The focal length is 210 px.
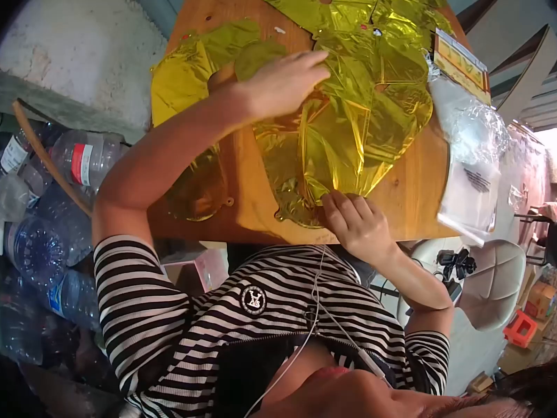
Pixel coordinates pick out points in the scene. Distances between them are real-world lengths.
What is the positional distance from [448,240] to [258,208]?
2.490ft

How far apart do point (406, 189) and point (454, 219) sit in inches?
5.62

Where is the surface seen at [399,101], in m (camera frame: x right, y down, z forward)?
(0.233, -0.209, 0.328)

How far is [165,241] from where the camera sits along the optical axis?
118.1 centimetres

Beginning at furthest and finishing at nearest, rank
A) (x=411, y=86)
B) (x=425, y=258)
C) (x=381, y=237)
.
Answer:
(x=425, y=258)
(x=411, y=86)
(x=381, y=237)

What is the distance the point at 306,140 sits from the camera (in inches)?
13.04

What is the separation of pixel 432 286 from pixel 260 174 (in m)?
0.363

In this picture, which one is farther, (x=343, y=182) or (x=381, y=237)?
(x=343, y=182)

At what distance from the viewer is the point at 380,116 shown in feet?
1.103

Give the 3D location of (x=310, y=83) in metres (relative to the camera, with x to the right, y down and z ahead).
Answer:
(0.041, -0.165, 0.243)

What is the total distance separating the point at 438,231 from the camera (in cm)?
35.2

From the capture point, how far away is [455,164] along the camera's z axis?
0.327 m

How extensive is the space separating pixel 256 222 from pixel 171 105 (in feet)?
0.919

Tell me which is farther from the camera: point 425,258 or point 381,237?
point 425,258

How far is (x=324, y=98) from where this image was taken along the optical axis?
328 mm

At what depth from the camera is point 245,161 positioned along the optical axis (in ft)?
1.152

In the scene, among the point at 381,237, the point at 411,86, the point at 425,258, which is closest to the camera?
the point at 381,237

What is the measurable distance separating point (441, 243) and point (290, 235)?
2.155 ft

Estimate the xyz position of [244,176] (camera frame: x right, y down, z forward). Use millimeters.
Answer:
(-58, -54, 356)

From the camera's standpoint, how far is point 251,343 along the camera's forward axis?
0.184 m

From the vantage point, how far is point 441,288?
0.942ft

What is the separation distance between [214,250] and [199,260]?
0.711 ft
